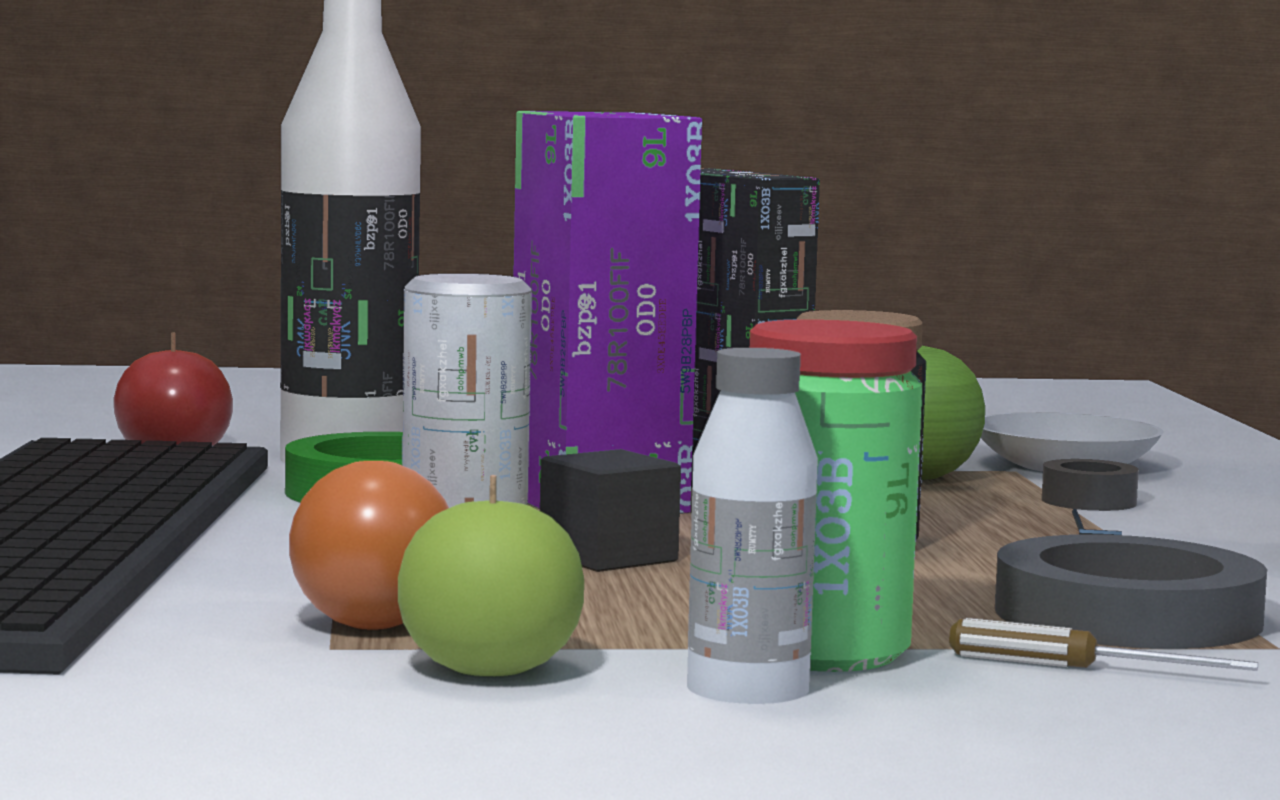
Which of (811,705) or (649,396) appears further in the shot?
(649,396)

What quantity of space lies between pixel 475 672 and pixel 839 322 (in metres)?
0.199

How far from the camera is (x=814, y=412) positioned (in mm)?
888

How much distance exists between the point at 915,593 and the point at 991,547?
115 mm

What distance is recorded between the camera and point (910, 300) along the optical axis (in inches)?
152.60

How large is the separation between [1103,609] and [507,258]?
309.6cm

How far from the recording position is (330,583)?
0.927m

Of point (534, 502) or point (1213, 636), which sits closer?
point (1213, 636)

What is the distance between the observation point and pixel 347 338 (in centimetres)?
130.1

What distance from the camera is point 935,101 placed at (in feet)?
12.550

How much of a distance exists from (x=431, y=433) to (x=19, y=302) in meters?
3.378

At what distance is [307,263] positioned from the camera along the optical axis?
1.300m

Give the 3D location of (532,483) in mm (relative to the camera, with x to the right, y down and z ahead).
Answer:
(-55, 42, 1220)

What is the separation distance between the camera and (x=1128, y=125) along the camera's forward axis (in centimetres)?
376.6

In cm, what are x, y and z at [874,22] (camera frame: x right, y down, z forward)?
(37.4, -60.2, 382.9)

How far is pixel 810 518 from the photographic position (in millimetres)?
863

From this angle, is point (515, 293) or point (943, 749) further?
point (515, 293)
